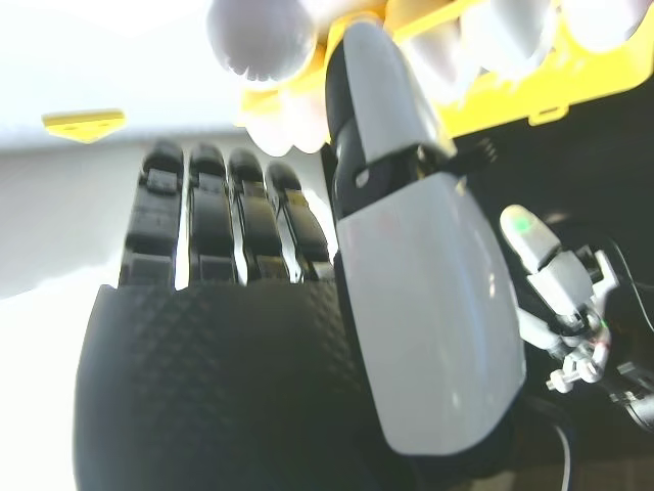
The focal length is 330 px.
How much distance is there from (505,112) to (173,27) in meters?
0.263

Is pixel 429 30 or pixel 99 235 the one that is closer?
pixel 429 30

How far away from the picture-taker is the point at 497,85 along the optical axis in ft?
0.872

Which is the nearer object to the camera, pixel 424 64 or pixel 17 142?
pixel 424 64

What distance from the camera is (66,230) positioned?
0.311 meters

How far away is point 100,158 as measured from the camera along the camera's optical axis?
0.340 metres

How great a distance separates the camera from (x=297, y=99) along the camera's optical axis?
0.749 ft

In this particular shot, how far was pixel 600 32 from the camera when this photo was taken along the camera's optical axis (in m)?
0.148

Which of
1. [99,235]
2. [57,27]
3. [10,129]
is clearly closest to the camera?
[57,27]

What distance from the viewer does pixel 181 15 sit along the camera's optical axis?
0.161 m

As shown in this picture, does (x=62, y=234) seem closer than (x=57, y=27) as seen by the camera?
No

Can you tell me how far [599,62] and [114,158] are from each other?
45.4 centimetres

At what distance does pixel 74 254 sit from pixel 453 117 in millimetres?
388

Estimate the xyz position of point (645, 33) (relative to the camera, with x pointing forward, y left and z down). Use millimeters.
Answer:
(200, -214, -156)

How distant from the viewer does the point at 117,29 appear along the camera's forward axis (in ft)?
0.522

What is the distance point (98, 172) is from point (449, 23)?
35.5cm

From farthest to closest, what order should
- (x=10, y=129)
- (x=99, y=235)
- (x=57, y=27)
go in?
1. (x=99, y=235)
2. (x=10, y=129)
3. (x=57, y=27)

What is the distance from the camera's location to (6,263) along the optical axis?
27.6 cm

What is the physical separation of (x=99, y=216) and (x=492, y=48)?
370 millimetres

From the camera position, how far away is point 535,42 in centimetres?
15.1

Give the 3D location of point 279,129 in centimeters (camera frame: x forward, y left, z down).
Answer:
(26.1, 3.9, -10.8)

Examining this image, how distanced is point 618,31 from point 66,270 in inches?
17.45

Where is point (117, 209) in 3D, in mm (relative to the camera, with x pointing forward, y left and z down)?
(342, 227, -58)
